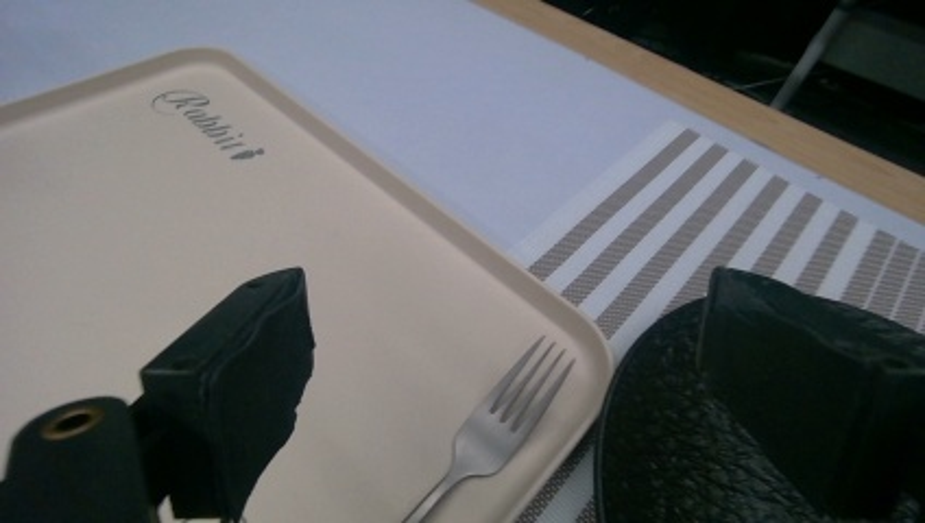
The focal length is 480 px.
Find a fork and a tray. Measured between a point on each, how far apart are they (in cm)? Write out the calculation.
Fork: pixel (498, 426), depth ≈ 20.4 cm
Tray: pixel (177, 192), depth ≈ 27.4 cm
Gap in the image plane ≈ 21.2 cm
Depth gap = 27.4 − 20.4 = 7.0 cm
Straight-line distance = √(gap in the image plane² + depth gap²) = √(21.2² + 7.0²) = 22.3 cm
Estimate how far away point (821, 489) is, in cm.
6.5
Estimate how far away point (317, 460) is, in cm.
18.9
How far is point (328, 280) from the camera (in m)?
0.244
